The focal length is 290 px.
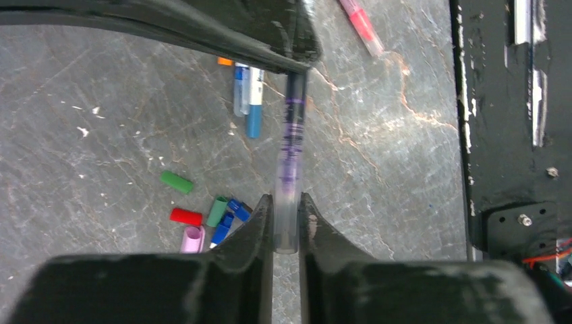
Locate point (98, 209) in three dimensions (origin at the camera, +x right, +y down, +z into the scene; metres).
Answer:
(-0.198, 0.048, 0.298)

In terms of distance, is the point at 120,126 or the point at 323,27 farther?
the point at 120,126

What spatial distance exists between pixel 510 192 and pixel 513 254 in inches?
2.78

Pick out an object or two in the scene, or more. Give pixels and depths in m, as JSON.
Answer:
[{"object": "purple pen", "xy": [291, 145], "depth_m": 0.124}]

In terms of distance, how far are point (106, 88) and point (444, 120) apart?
1.037 ft

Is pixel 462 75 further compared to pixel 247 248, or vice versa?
pixel 462 75

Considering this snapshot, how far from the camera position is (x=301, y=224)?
0.106 m

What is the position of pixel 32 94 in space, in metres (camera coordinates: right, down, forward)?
(-0.238, -0.063, 0.266)

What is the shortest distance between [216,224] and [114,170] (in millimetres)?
114

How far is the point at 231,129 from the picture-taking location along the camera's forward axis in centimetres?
27.6

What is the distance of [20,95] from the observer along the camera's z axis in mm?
267

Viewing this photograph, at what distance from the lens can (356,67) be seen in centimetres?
26.1

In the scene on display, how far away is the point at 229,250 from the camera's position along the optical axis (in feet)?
0.261

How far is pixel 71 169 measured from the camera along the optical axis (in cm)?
28.6

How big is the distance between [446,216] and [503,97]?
0.126 m

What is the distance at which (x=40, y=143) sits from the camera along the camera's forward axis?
0.916 ft

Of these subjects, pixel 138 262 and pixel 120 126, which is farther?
pixel 120 126

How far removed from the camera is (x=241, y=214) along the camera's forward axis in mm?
288
